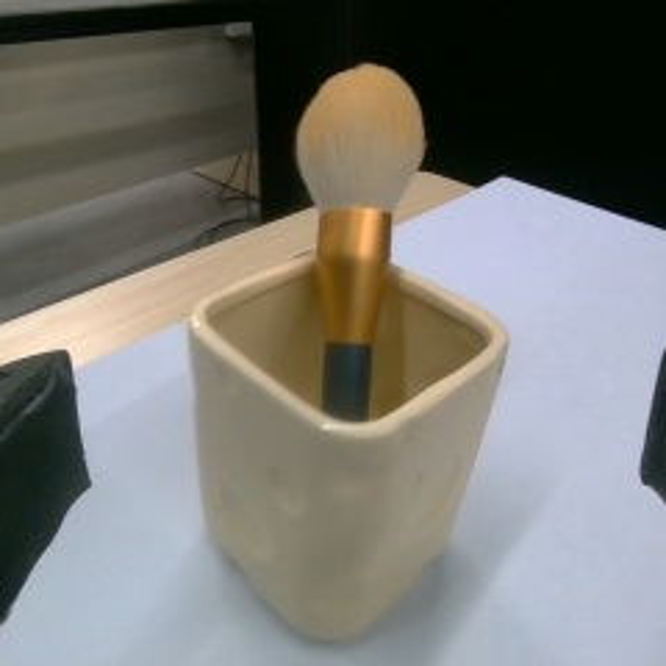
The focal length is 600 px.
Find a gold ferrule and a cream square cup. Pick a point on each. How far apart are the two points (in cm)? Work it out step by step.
Gold ferrule: pixel (353, 228), depth ≈ 20.1 cm
Cream square cup: pixel (331, 492), depth ≈ 16.3 cm
Gap across the image ≈ 7.8 cm
Depth gap = 20.1 - 16.3 = 3.8 cm
Distance = √(gap across the image² + depth gap²) = √(7.8² + 3.8²) = 8.7 cm
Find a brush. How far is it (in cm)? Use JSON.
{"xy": [359, 134], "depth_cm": 19.1}
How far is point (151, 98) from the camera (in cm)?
154.5
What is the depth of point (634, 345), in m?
0.379
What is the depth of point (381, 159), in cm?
19.4
